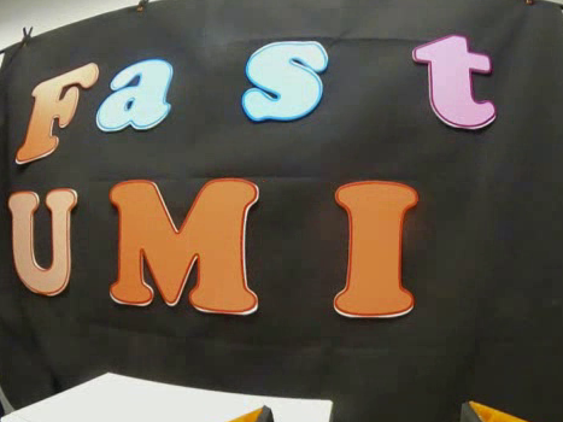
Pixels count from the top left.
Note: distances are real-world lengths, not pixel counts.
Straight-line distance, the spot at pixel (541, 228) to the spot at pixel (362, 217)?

The distance is about 38.9 centimeters.

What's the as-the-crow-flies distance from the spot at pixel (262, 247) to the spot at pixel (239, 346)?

I'd say 23.2 centimeters.

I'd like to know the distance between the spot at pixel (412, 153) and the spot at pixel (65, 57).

Straight line: 103.4 centimeters.

